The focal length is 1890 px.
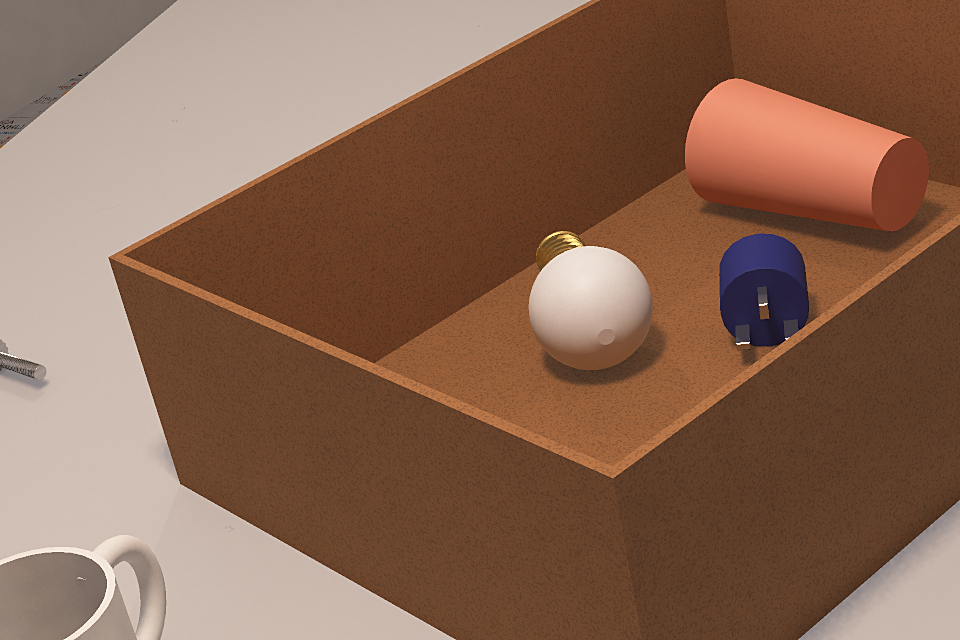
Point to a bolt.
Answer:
[20,364]

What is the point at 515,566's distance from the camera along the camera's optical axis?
67.7 centimetres

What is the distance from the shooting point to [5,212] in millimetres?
1175

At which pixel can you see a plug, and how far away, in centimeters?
(763, 290), 85.6 centimeters

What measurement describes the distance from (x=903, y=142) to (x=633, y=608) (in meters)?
0.36

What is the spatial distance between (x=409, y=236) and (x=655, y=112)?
177 millimetres

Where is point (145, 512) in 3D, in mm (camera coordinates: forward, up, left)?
(856, -87, 151)

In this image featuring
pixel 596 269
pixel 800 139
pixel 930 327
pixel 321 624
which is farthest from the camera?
pixel 800 139

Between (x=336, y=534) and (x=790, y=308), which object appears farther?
(x=790, y=308)

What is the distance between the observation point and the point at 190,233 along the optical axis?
83.3 cm

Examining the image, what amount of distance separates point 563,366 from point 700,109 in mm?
167

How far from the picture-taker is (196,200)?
1.14 m

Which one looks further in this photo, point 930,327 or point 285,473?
point 285,473

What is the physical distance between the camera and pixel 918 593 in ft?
2.34

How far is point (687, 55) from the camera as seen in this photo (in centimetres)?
102.6

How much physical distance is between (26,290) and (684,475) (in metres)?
0.56

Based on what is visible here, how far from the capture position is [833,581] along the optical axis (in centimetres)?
70.9

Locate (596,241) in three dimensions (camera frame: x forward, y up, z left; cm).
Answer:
(99.5, 4.1, -6.1)

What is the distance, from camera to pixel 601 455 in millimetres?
824
